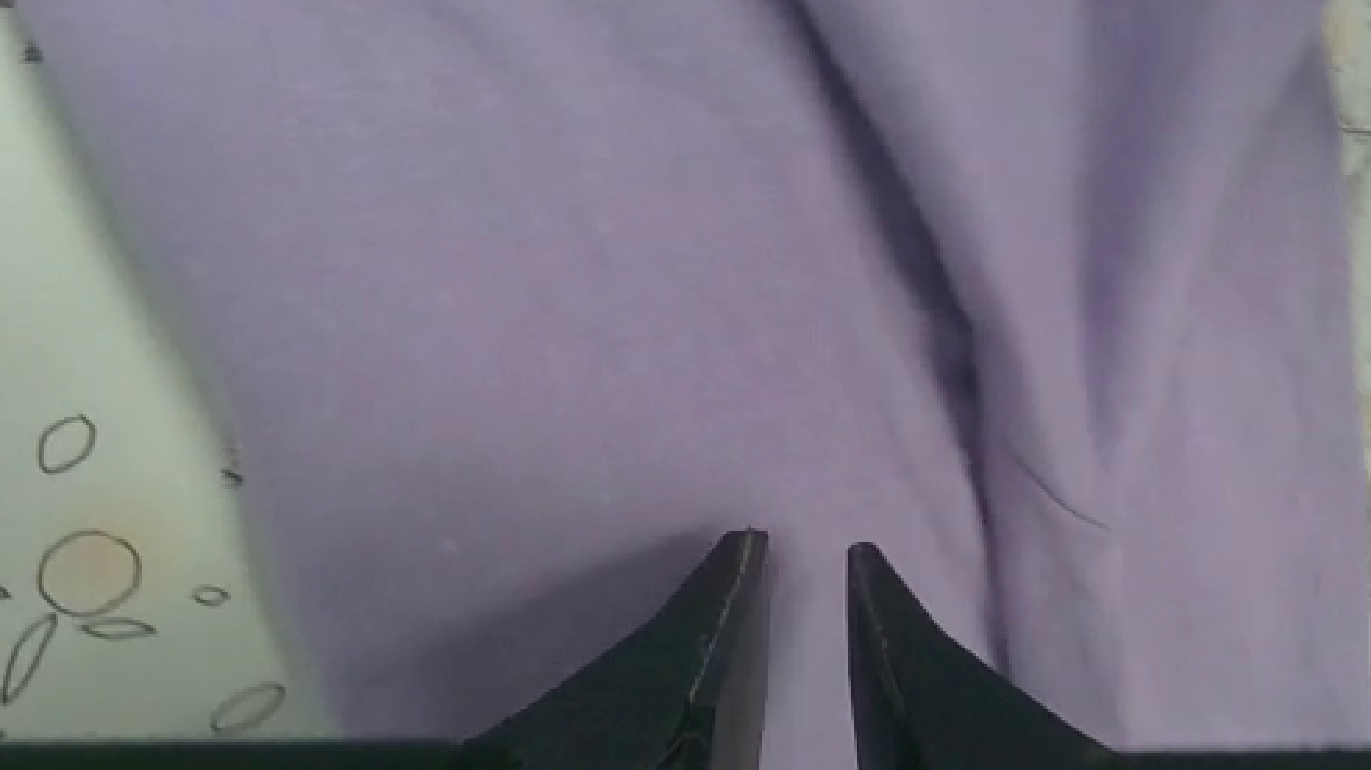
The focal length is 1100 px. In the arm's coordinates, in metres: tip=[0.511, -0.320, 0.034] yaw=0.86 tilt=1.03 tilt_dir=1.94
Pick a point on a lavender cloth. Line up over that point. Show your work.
Lavender cloth: pixel (629, 154)
Spot straight below the gripper: (745, 551)
Gap right in the picture ~ -0.020 m
Gap up in the picture ~ 0.055 m
Picture right, in the arm's axes = (cos(yaw), sin(yaw)) = (cos(0.86), sin(0.86)) = (0.652, 0.758)
Picture up, in the arm's axes = (-sin(yaw), cos(yaw)) = (-0.758, 0.652)
Move = gap right * picture right + gap up * picture up = -0.020 * (0.652, 0.758) + 0.055 * (-0.758, 0.652) = (-0.055, 0.021) m
New position = tip + move = (0.511, -0.320) + (-0.055, 0.021) = (0.456, -0.299) m
Distance to move = sqrt((-0.055)**2 + 0.021**2) = 0.059 m
Lined up to begin with (within 0.02 m)? 0.059 >= 0.02, so no
